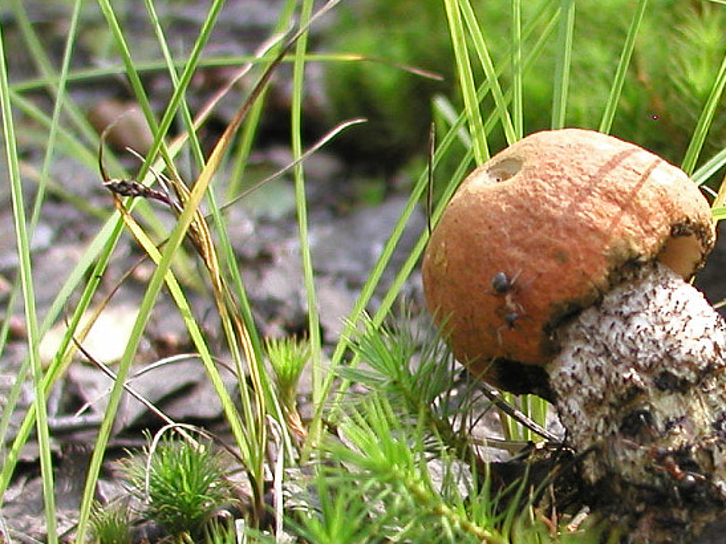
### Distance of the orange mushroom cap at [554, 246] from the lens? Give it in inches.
12.2in

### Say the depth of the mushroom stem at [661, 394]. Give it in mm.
317mm

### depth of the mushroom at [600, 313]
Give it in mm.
322mm

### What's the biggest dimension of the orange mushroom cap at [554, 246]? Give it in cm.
5.2cm

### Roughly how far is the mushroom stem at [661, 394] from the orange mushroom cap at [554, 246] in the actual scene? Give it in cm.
3.4cm

